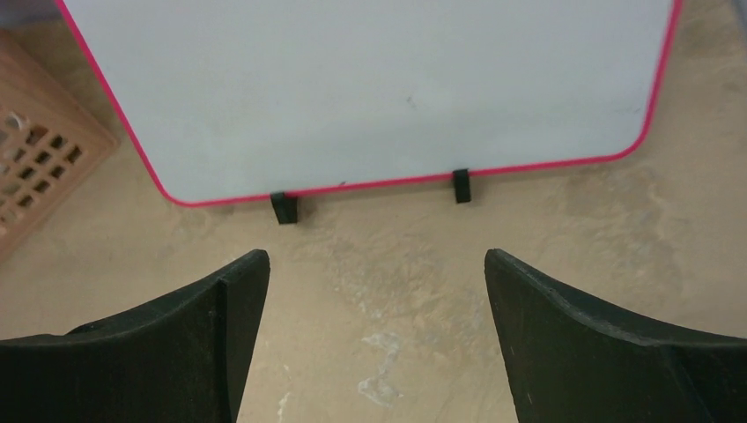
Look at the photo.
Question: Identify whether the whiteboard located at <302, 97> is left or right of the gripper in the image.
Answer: left

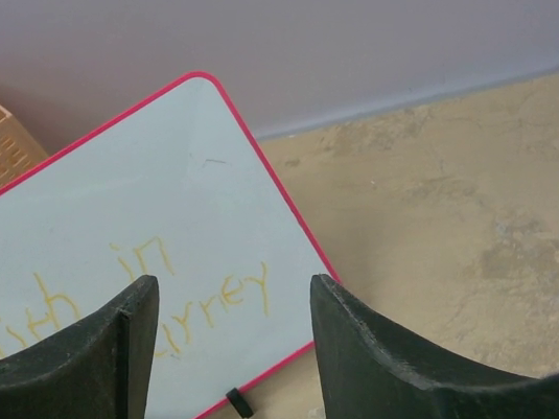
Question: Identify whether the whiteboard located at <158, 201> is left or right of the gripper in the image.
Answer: left

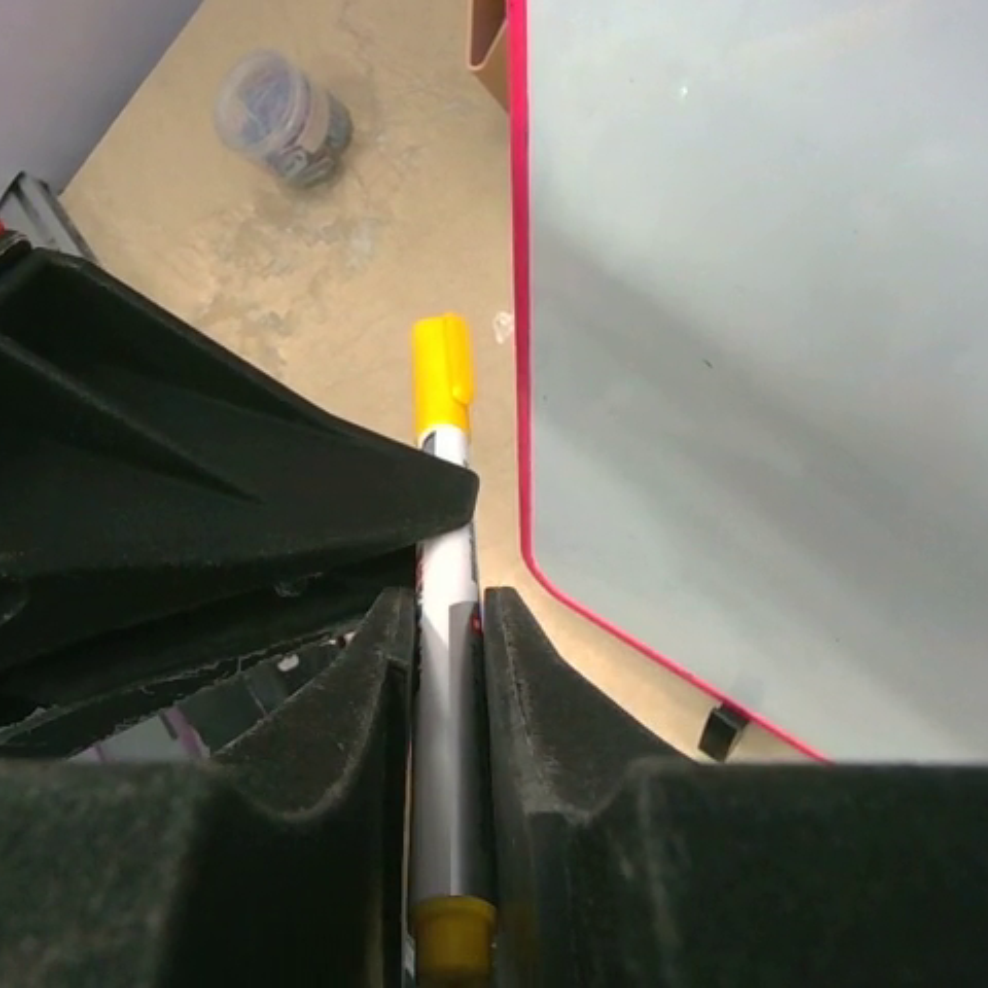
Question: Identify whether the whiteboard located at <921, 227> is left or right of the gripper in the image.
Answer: right

